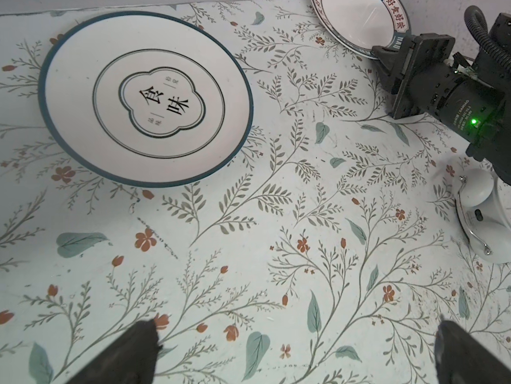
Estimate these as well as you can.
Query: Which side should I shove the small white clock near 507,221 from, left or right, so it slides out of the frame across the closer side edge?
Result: Left.
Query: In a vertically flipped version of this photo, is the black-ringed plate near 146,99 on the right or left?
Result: Left.
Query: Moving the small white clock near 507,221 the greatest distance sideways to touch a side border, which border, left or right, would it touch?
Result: Left.
